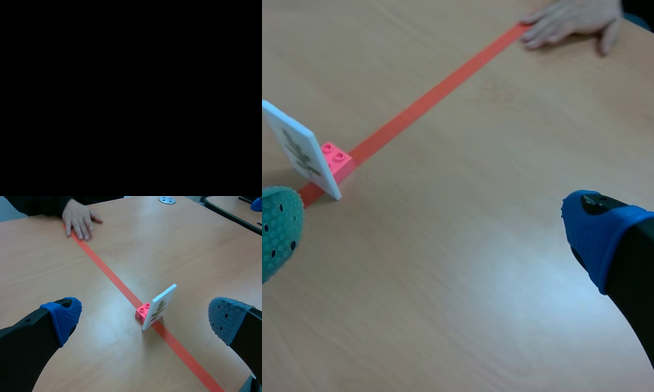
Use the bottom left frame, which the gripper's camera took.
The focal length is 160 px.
### Could you check if the card at (160,306) is closer to the camera than 48 centimeters?
Yep.

### which one closer to camera, the spot at (44,359) or the spot at (148,323)? Use a full sentence.
The nearer to the camera, of the spot at (44,359) and the spot at (148,323), is the spot at (44,359).

### Find the depth of the spot at (64,332). Tell me briefly.
The spot at (64,332) sits 9.4 centimeters from the camera.

### Find the distance between the spot at (148,323) and the card at (160,306). Use a full sentence.
Going straight from the spot at (148,323) to the card at (160,306) covers 3.7 centimeters.

### distance camera the pink brick at (143,311)
Use a full sentence.
The range from the camera to the pink brick at (143,311) is 30.4 centimeters.

### How much farther from the camera is the spot at (174,234) than the spot at (100,264)? Use a full sentence.
Seen from the camera, the spot at (174,234) lies further off than the spot at (100,264) by about 10.1 centimeters.

### Looking at this photo, what's the depth of the spot at (29,205)? Use a full sentence.
Measured from the camera, the spot at (29,205) is 47.0 centimeters away.

### Looking at this photo, what's the depth of the spot at (208,350)? Use a full sentence.
The distance from the camera to the spot at (208,350) is 29.0 centimeters.

